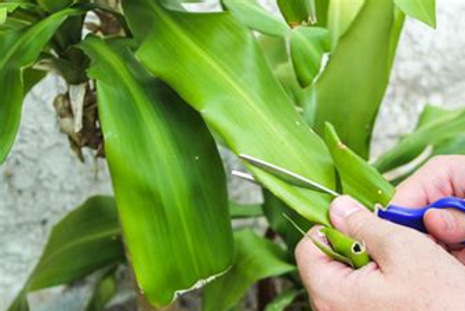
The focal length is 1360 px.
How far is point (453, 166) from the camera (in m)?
1.05
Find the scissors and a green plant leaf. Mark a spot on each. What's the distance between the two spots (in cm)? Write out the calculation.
Scissors: at (381, 212), depth ≈ 97.8 cm
Green plant leaf: at (160, 177), depth ≈ 99.5 cm
Offset across the image ≈ 16.3 cm
Depth offset = 99.5 - 97.8 = 1.7 cm
Distance = √(offset across the image² + depth offset²) = √(16.3² + 1.7²) = 16.4 cm
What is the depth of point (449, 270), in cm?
90.2
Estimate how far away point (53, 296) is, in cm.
149.3
